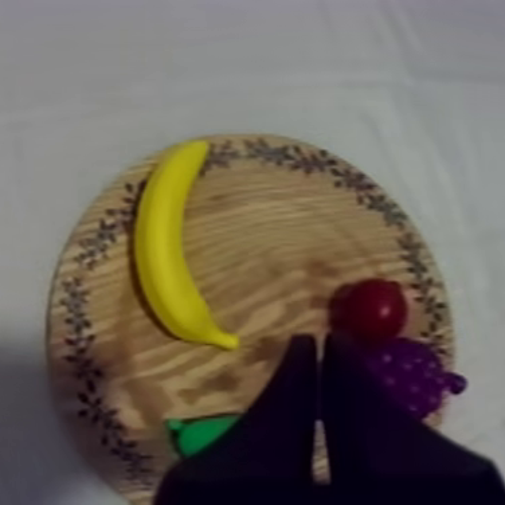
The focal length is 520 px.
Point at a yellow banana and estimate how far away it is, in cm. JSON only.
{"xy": [172, 242], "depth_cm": 34.5}
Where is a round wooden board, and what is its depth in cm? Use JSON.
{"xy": [277, 228], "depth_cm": 42.2}
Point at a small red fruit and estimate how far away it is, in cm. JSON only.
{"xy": [372, 309], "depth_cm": 38.6}
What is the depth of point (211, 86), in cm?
44.4
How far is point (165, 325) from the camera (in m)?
0.369
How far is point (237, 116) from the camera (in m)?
0.444
